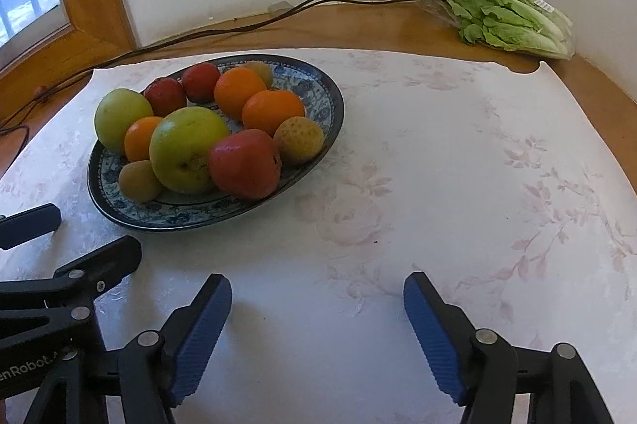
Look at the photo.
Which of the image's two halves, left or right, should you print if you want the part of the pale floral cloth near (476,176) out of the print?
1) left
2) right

1) left

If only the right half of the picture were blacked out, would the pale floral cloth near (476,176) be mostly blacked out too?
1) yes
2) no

1) yes

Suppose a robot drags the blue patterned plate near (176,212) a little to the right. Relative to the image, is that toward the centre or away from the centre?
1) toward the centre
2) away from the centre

1) toward the centre

